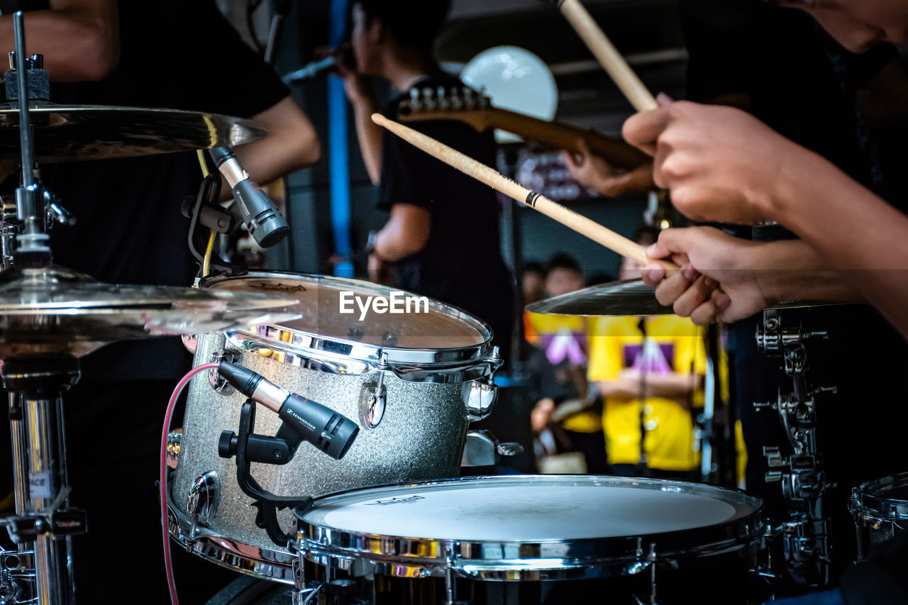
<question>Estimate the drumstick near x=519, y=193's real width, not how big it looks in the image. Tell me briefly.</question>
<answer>Looks like 1.3cm.</answer>
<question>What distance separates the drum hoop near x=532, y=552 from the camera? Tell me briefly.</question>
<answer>Depth: 92.8cm.</answer>
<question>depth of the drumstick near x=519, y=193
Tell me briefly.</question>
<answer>Roughly 115.3cm from the viewpoint.</answer>
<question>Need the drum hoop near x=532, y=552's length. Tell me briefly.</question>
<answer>Approximately 34.5cm.</answer>
